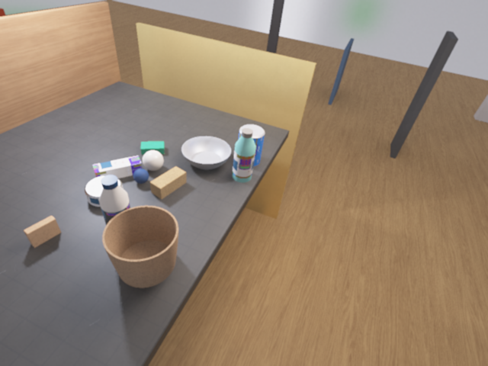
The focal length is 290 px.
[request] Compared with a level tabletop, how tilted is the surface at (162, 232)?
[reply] 83°
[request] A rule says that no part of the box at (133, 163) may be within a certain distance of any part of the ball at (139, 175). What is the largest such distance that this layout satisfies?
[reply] 1.7 centimeters
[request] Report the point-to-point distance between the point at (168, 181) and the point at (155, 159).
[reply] 9.2 centimeters
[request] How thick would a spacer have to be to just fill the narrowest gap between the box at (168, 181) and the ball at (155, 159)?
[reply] 4.4 centimeters
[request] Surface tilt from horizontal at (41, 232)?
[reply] 89°
